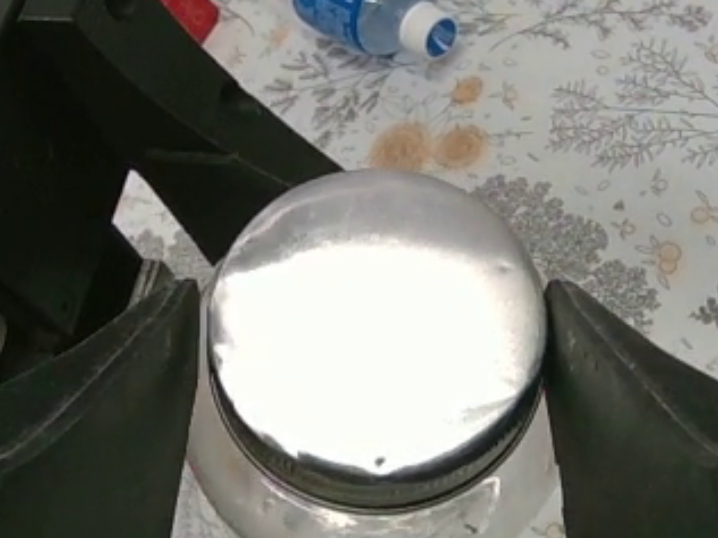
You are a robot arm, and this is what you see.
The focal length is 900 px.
The real width of the silver cap at pixel [376, 309] is roughly 2.0 inches.
Along the camera's viewing axis, the silver cap at pixel [376, 309] is 5.3 inches out.
